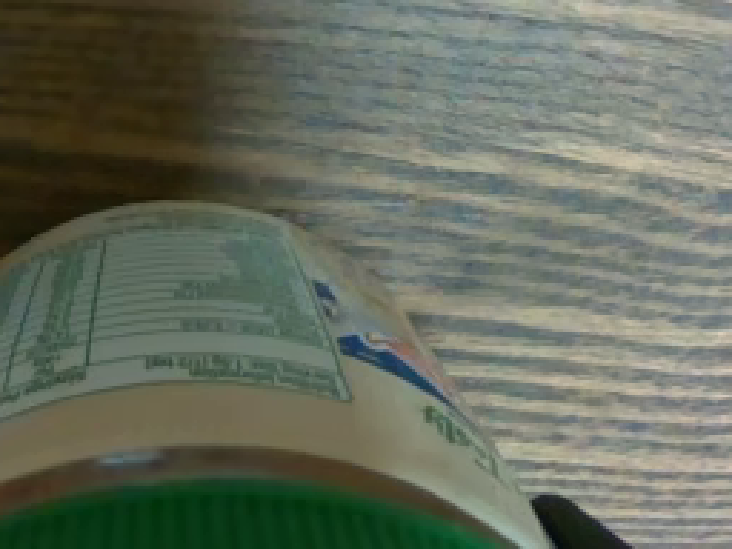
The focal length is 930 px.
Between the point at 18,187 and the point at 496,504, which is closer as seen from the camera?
the point at 496,504

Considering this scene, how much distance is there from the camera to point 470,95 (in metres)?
0.117

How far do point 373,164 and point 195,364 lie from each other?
5.3 centimetres

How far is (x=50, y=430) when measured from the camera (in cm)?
6.3

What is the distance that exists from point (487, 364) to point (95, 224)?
2.23 inches

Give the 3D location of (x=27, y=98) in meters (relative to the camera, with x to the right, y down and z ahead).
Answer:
(-0.040, -0.021, 0.104)

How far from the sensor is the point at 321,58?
4.35 inches

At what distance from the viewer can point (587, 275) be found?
0.425ft

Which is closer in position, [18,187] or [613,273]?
[18,187]

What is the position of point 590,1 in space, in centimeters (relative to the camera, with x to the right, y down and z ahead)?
(2.7, -3.3, 11.6)

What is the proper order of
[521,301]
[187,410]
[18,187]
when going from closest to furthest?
1. [187,410]
2. [18,187]
3. [521,301]

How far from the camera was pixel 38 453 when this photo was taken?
61mm

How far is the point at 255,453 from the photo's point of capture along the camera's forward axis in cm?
6.1

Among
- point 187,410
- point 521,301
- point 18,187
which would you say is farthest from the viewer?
point 521,301

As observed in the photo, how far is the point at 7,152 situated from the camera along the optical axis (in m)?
0.106

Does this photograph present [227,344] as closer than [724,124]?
Yes

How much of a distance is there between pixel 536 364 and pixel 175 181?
0.055 m

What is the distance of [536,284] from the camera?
128 mm

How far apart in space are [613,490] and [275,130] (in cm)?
7.3

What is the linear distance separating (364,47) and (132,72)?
1.10 inches

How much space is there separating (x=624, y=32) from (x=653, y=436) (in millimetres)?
57

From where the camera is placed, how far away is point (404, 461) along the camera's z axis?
6.6 cm

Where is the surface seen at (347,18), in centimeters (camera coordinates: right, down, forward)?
(-0.2, -3.0, 11.0)
